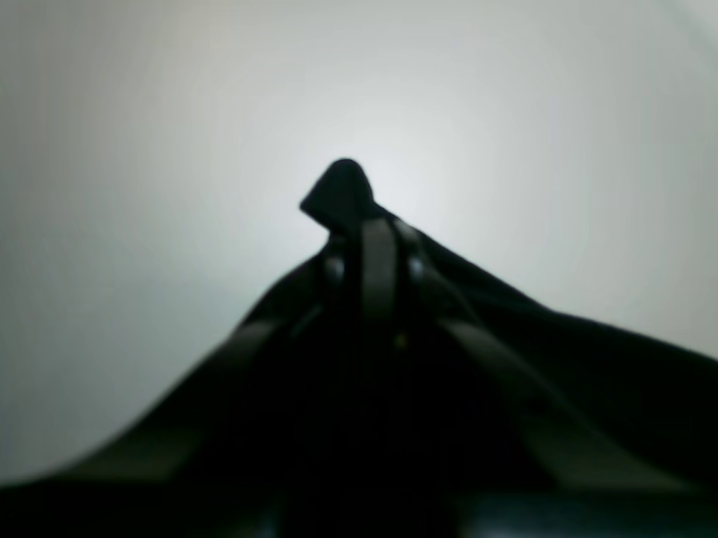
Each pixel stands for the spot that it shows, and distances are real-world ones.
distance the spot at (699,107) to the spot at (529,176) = 5 inches
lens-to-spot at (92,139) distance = 7 inches
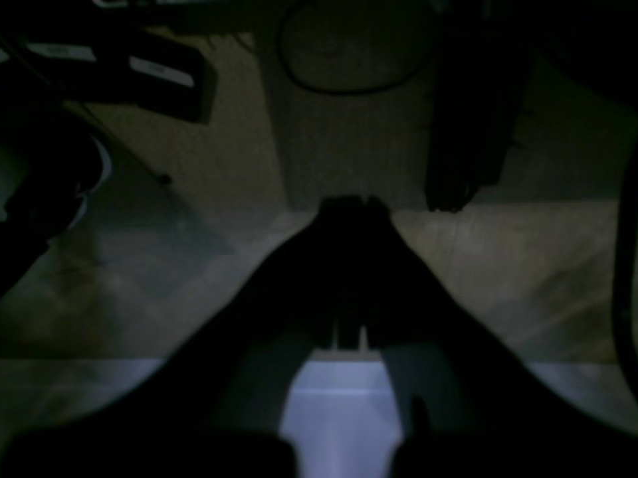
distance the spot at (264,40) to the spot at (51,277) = 34 inches
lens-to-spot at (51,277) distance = 39 inches
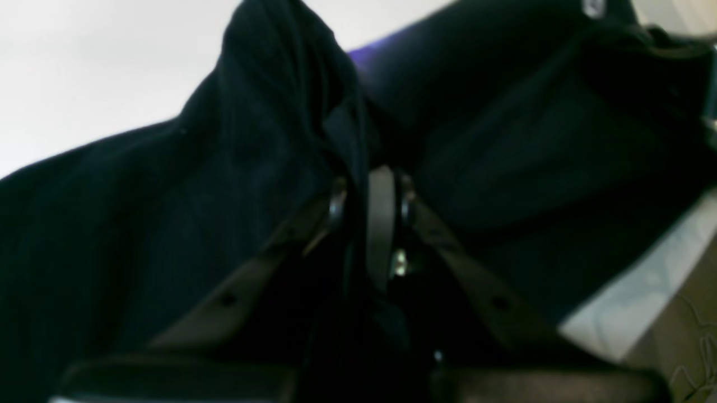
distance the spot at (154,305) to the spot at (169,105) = 4 inches
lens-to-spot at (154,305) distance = 5 inches
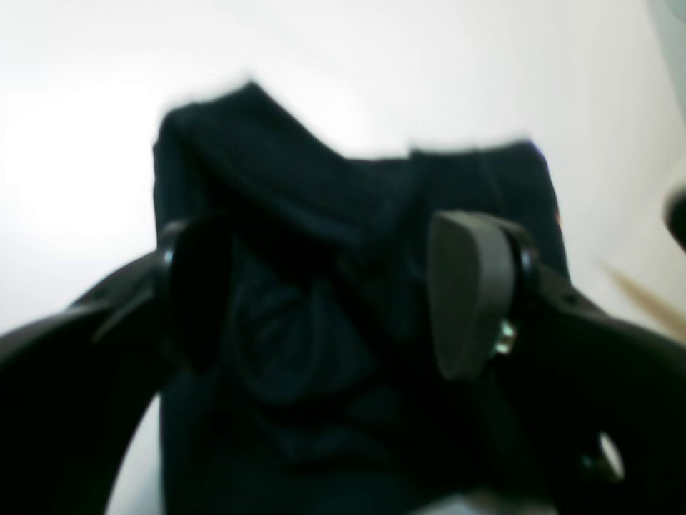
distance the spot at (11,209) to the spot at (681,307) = 19 inches
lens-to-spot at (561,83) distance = 14 inches
